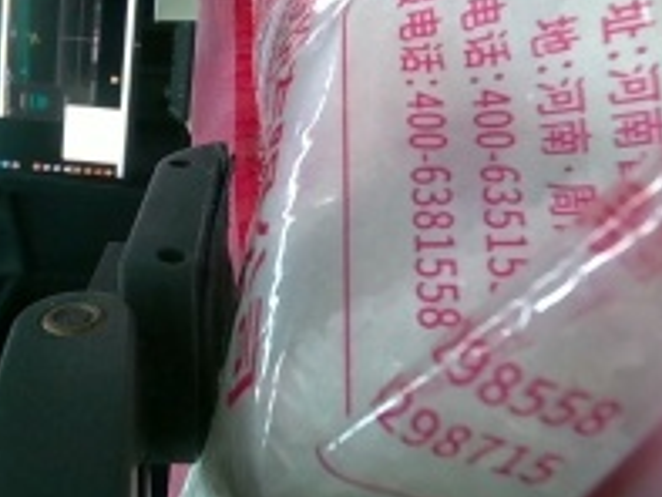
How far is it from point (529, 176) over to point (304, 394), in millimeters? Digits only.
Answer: 31
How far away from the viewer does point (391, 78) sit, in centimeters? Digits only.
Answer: 8.0
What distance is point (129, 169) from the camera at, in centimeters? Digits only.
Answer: 170.7
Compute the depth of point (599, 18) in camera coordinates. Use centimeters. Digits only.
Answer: 7.3
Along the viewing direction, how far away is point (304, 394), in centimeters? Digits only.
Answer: 7.4
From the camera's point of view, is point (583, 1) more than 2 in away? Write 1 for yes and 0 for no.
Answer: 1
